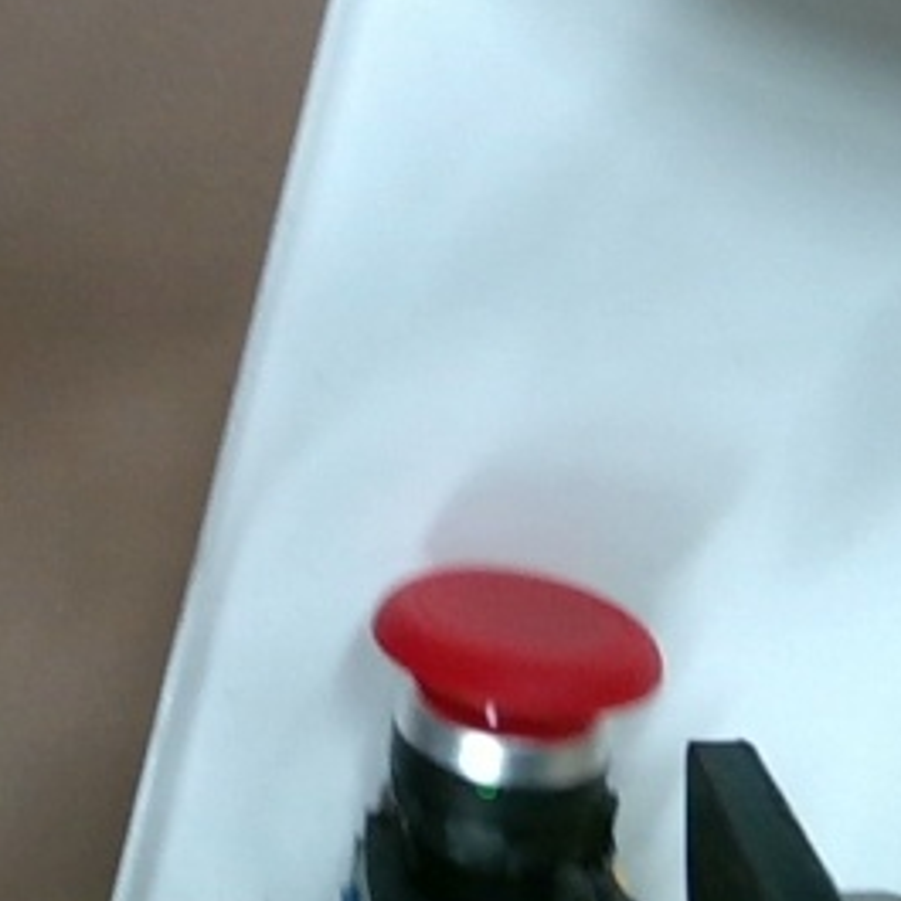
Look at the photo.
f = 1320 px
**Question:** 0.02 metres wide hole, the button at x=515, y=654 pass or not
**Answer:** No.

